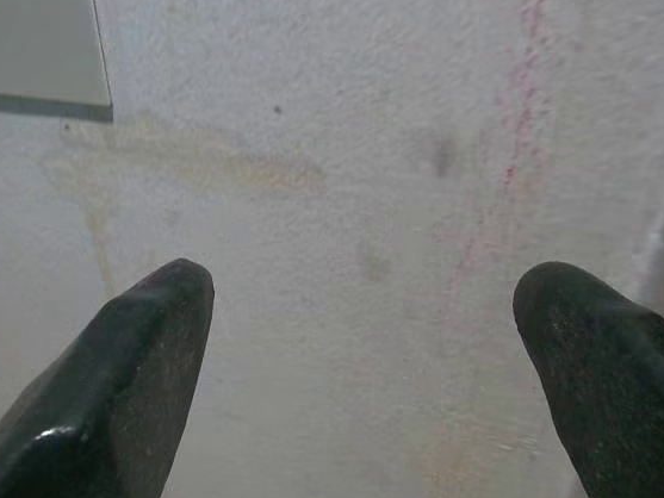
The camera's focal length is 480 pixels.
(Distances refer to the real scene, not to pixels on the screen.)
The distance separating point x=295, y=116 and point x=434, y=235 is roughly three inches.
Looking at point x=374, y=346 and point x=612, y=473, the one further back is point x=374, y=346.
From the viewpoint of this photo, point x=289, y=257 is ten inches away.
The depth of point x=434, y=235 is nine inches.
